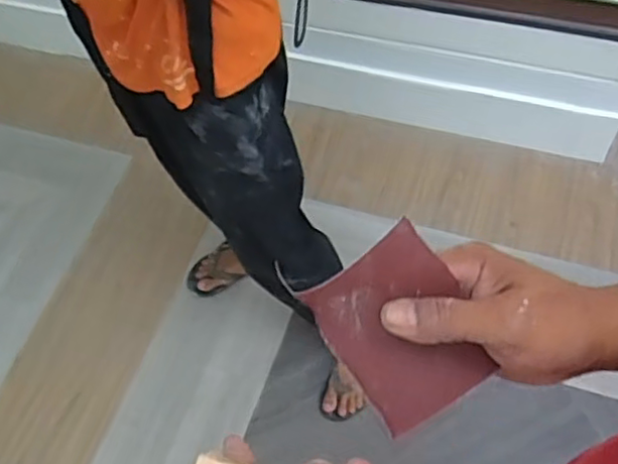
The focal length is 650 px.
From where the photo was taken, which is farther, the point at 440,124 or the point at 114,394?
the point at 440,124

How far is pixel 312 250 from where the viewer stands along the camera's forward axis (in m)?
1.153

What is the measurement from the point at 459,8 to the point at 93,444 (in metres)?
1.310

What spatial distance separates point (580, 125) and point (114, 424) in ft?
4.488

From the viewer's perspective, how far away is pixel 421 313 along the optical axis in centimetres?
34.2

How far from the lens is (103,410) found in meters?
1.535

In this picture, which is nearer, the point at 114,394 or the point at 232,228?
the point at 232,228

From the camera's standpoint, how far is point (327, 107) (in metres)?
1.890

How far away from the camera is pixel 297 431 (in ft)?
4.796

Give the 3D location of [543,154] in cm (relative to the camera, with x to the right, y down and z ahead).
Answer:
(64.4, -21.2, 179.6)

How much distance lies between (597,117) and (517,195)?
275 millimetres

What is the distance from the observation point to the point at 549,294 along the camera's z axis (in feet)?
1.119

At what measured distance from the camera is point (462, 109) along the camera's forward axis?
5.746 ft

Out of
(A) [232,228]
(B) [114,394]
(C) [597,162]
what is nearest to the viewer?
(A) [232,228]

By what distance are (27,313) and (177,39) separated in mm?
1024

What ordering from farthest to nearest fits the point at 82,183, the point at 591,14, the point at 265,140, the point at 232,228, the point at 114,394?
1. the point at 82,183
2. the point at 114,394
3. the point at 591,14
4. the point at 232,228
5. the point at 265,140

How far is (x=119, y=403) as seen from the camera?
5.082 ft

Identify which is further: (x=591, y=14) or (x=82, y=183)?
(x=82, y=183)

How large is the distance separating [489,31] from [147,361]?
44.59 inches

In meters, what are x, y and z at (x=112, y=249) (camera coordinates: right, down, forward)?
(-0.503, 0.045, 1.675)

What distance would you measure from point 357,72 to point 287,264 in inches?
32.74

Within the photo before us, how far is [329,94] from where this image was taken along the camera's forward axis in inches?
72.59

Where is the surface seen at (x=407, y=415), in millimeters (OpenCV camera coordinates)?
(55, 101, 362)
